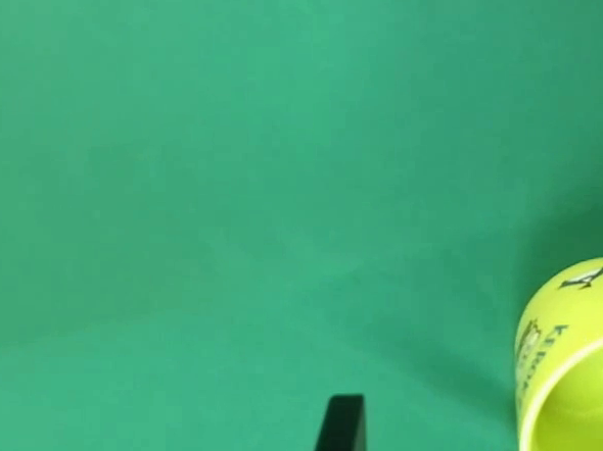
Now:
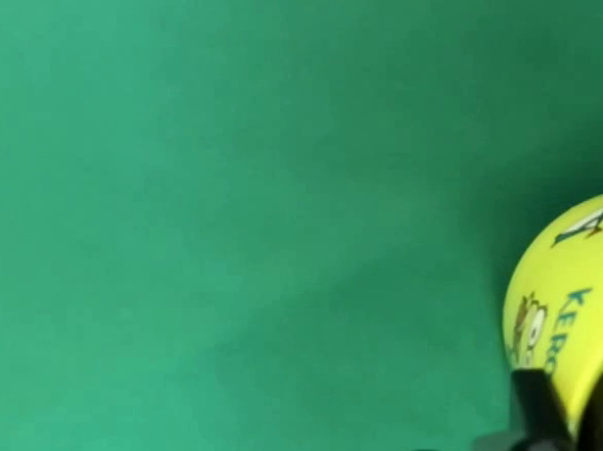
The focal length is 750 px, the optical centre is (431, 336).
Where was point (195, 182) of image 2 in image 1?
[430, 127]
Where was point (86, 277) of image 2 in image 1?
[336, 183]
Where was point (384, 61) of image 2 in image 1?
[593, 58]
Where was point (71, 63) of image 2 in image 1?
[360, 24]
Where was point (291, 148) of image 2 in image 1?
[506, 114]
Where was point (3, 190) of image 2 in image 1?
[292, 110]
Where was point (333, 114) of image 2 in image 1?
[544, 93]
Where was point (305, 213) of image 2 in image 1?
[505, 165]
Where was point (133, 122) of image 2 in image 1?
[395, 75]
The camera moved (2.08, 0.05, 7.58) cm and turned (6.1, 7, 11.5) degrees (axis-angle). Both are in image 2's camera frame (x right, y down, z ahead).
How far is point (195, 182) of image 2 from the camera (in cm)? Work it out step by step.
Match in image 1: (430, 127)
Lens distortion: small
With the camera's turn undone = (430, 127) rotated by (-6.1, -7, -11.5) degrees = (306, 222)
Shift in x = 306 - 195 = 111 px
Pixels from centre = 306 - 431 = -125 px
Depth = (focal length · move right - pixels from centre · move ahead) / shift = (750 · 2.08 - (-125) · 7.58) / 111 = (1560 - (-947.5)) / 111 = 2507.5 / 111 = 22.6 cm
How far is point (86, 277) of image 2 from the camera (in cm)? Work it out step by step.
Match in image 1: (336, 183)
Lens distortion: small
With the camera's turn undone = (336, 183) rotated by (-6.1, -7, -11.5) degrees = (222, 293)
Shift in x = 222 - 86 = 136 px
Pixels from centre = 222 - 431 = -209 px
Depth = (focal length · move right - pixels from centre · move ahead) / shift = (750 · 2.08 - (-209) · 7.58) / 136 = (1560 - (-1584.22)) / 136 = 3144.22 / 136 = 23.1 cm
